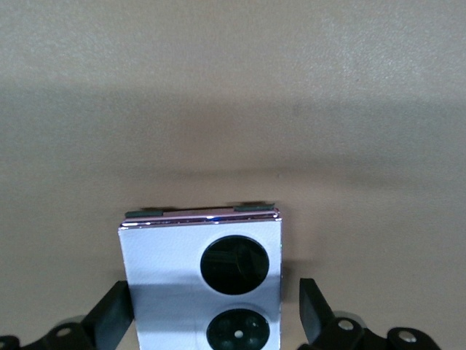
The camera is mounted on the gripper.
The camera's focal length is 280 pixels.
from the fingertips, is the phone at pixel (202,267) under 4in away yes
